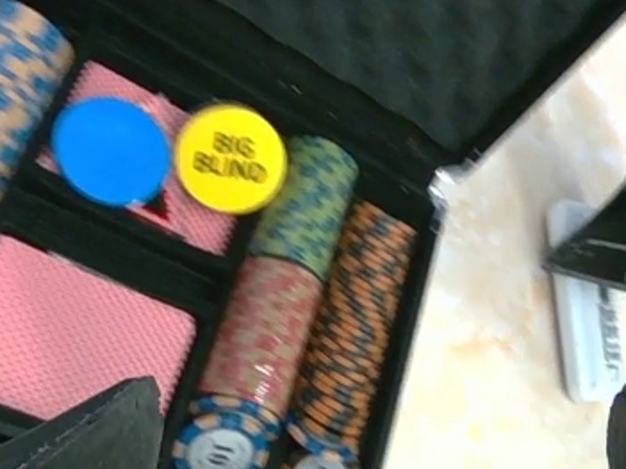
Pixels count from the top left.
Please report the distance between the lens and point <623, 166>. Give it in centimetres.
It's 57.5 cm away.

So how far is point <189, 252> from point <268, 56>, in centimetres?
Close to 10.6 cm.

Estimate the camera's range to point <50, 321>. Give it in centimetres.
32.0 cm, roughly.

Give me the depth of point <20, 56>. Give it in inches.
Roughly 12.7 in from the viewpoint.

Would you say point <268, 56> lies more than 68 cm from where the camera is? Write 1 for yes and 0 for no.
0

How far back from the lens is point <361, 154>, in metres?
About 0.400 m from the camera.

